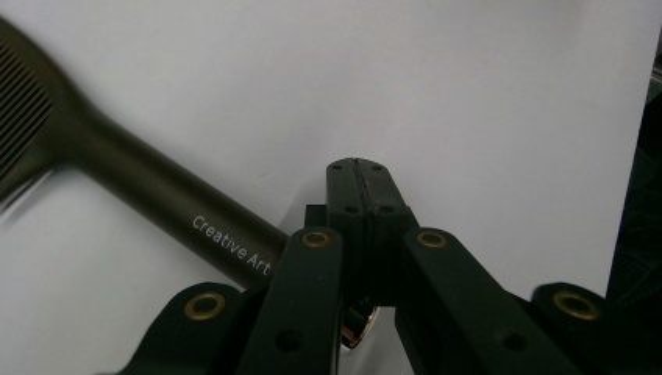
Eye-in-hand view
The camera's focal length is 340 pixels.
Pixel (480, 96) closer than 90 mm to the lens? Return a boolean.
False
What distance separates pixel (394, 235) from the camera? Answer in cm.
Approximately 7.7 cm
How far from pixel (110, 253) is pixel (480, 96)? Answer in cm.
Approximately 14.2 cm
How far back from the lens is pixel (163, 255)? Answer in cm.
Approximately 10.6 cm
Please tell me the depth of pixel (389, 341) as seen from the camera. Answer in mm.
Approximately 102 mm
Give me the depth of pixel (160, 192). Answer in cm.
Approximately 10.0 cm
